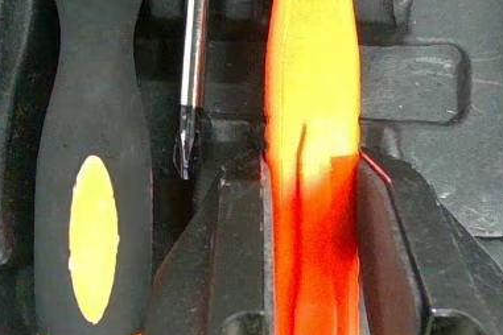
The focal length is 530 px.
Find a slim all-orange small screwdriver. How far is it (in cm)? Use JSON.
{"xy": [310, 58], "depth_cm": 9.1}
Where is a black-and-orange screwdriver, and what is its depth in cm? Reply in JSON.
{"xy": [90, 218], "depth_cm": 9.9}
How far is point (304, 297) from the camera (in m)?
0.09
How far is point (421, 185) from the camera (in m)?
0.08
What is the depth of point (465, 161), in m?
0.12
